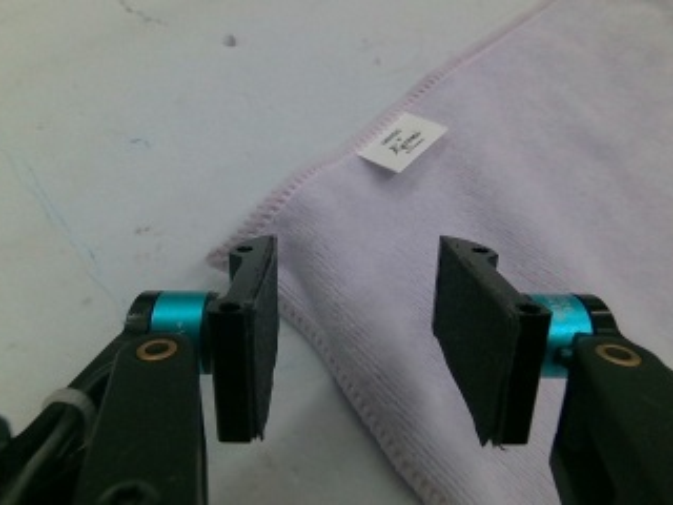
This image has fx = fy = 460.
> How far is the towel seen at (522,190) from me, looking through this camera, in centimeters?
15.8
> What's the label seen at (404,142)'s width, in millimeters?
15
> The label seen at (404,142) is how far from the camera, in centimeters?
16.4
